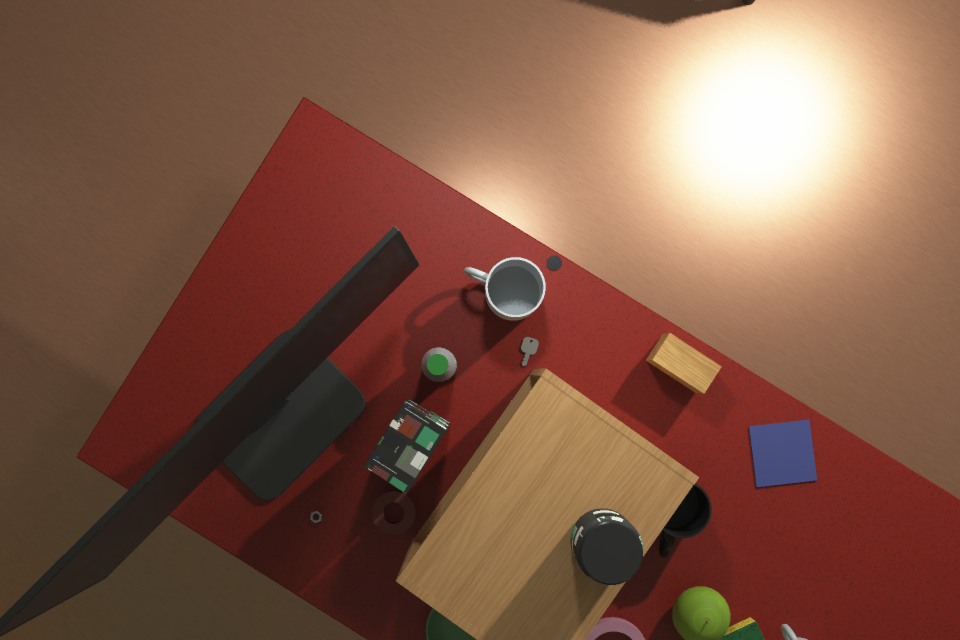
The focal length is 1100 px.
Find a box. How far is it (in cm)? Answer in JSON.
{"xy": [407, 445], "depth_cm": 147.9}
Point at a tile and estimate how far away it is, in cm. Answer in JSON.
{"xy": [782, 453], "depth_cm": 164.8}
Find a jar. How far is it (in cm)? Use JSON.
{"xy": [606, 546], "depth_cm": 123.2}
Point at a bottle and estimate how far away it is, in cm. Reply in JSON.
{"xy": [439, 364], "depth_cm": 154.5}
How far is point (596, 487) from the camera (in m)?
1.333
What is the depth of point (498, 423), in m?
1.643
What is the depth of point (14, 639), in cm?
225.5
